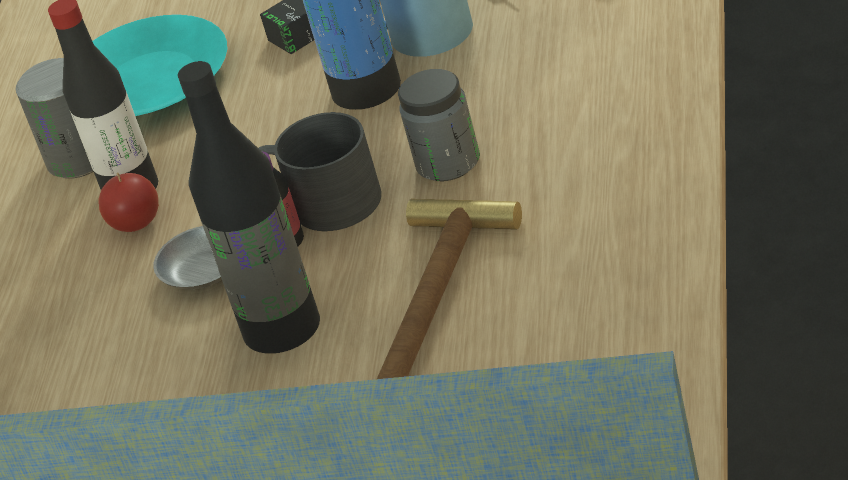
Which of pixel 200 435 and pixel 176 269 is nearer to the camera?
pixel 200 435

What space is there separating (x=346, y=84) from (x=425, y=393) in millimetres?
889

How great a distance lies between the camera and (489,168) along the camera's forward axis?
7.661 feet

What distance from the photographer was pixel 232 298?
216.2 cm

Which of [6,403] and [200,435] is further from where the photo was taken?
[6,403]

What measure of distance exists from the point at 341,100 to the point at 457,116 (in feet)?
0.703

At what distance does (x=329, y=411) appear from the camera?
1619 mm

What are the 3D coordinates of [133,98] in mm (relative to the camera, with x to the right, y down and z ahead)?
(-319, -155, 2566)

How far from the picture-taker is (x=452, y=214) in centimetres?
225.1

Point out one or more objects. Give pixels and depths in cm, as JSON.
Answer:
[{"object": "bowl", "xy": [187, 261], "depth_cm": 231.8}, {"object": "bottle", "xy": [98, 101], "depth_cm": 233.9}]

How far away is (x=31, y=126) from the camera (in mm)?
2449

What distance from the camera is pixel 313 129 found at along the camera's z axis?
92.14 inches

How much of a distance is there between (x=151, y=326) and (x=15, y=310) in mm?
158

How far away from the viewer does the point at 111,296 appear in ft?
7.573

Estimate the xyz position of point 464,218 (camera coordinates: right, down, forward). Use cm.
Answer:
(3.9, -2.1, 224.5)

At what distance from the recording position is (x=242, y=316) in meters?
2.169

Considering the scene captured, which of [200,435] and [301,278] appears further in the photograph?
[301,278]

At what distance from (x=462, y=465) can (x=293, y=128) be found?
0.755 m
